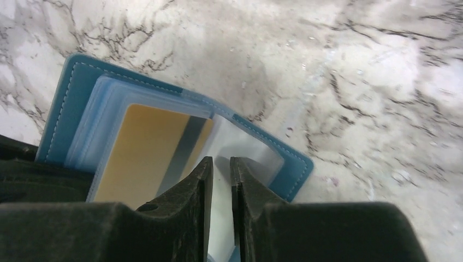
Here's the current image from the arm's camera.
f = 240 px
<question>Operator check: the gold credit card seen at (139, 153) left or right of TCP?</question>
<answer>left</answer>
